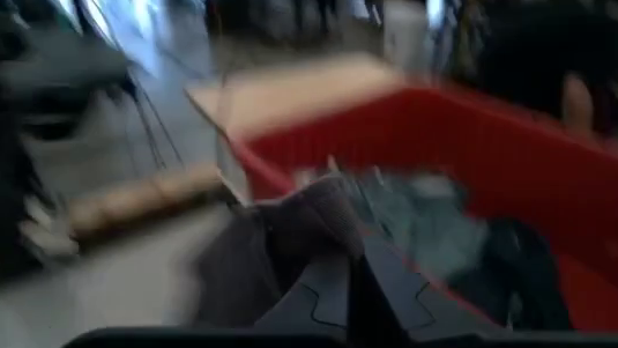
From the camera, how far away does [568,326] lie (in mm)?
438

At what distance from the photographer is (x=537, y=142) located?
1.917 feet

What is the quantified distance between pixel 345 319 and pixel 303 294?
0.01 meters

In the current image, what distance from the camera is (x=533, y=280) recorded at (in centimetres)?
46.7

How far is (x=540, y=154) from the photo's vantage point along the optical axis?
585 mm

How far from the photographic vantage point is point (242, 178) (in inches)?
33.99

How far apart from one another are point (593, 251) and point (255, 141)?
1.754ft

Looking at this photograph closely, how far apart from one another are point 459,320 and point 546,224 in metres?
0.65

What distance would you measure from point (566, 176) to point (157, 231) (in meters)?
0.71

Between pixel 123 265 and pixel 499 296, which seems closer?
pixel 499 296

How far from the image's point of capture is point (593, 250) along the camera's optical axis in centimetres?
55.6

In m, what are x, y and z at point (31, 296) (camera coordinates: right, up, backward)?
(-0.437, -0.193, -0.581)

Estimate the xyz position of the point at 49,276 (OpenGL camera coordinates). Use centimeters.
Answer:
(-43.3, -17.1, -61.5)

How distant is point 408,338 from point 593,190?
2.059ft

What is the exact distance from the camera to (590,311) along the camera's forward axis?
492 mm

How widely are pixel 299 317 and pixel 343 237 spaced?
0.04 metres

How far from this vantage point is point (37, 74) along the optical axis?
0.32 meters

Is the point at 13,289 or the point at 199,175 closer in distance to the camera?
the point at 13,289

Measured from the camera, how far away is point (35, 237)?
0.59 m

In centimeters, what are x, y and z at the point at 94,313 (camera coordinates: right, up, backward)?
(-32.6, -21.2, -55.8)

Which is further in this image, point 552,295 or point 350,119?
point 350,119
